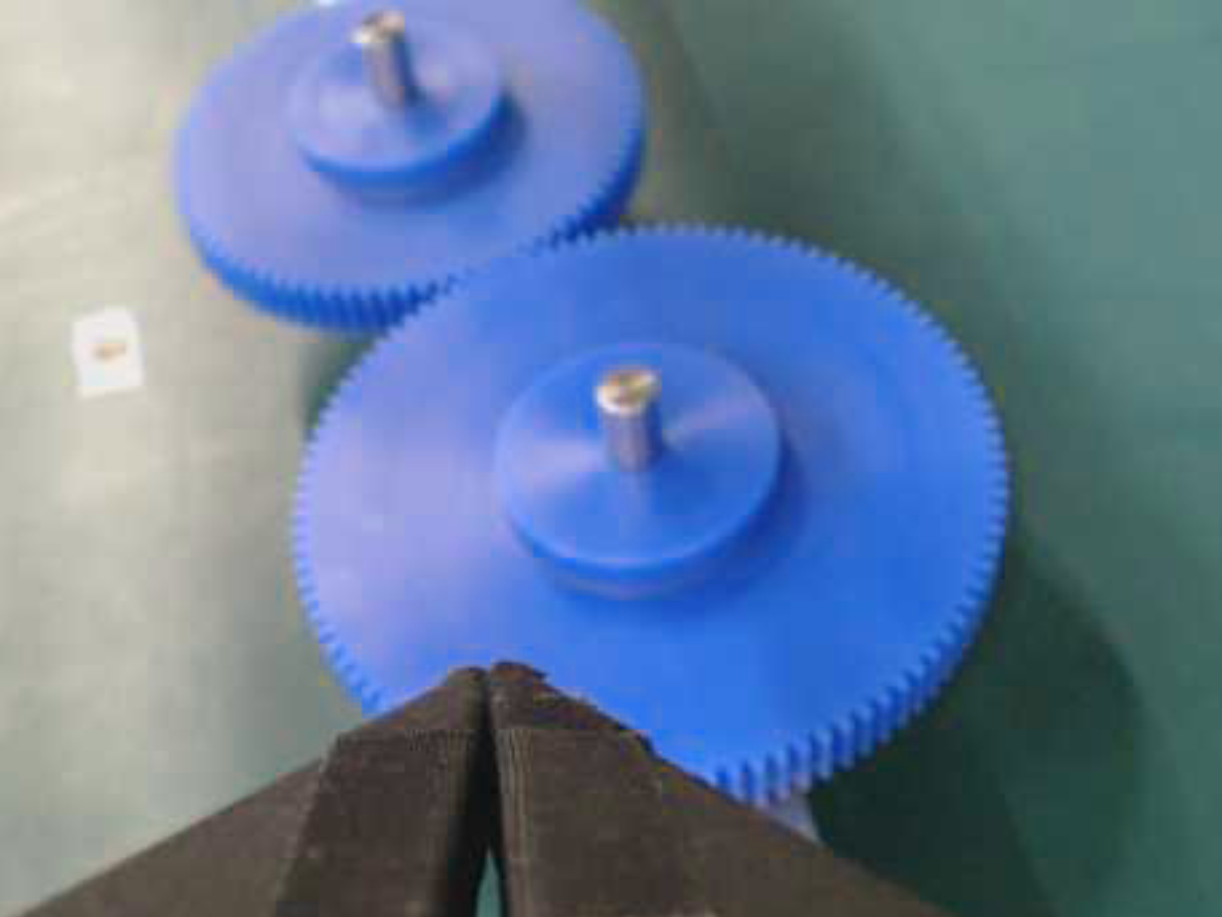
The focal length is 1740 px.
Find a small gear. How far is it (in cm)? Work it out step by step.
Pixel: (376, 148)
Opposite edges: (178, 164), (639, 164)
Apparent span = 639 - 178 = 461 px
Physical span ≈ 11.7 cm
Distance = focal length · physical span / apparent span = 1740 · 11.7 / 461 = 44.2 cm
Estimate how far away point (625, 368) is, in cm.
34.4
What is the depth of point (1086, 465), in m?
0.416
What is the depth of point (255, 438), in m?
0.462
